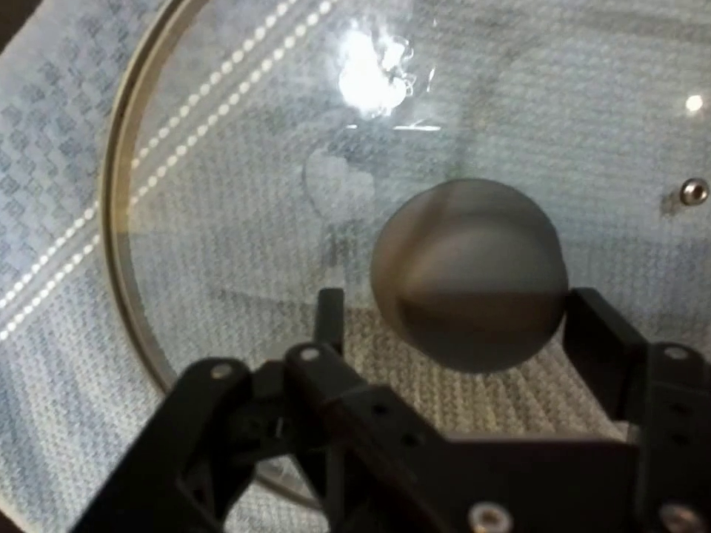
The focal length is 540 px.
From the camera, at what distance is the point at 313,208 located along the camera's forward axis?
209mm

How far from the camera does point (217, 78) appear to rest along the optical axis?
0.20 m

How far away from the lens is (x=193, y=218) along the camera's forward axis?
21.0 cm

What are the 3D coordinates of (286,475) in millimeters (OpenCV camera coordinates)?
(-29, 87, 226)

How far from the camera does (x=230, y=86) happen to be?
196 mm

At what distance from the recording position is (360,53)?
0.19 meters

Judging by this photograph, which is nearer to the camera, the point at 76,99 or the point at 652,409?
the point at 652,409

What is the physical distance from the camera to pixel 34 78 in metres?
0.20

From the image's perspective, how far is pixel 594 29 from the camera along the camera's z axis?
0.624ft

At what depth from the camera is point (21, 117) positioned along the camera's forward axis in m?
0.20

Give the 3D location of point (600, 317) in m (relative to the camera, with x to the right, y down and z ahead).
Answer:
(0.064, 0.014, 0.143)

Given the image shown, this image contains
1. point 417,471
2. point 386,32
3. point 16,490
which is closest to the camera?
point 417,471

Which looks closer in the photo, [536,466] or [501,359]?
[536,466]

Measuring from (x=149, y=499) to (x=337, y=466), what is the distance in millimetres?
34

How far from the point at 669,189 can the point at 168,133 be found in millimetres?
186

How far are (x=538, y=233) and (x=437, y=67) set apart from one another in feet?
0.25

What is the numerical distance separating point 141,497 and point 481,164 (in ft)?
0.54

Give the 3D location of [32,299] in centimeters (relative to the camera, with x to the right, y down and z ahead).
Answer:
(-13.0, 1.3, 22.0)

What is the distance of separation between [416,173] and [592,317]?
0.09 m

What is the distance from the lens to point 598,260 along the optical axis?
8.19 inches

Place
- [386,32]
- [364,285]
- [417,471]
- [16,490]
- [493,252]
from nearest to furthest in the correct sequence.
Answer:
[417,471], [493,252], [386,32], [364,285], [16,490]

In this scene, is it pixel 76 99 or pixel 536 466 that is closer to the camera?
pixel 536 466

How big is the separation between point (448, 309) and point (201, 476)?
86mm
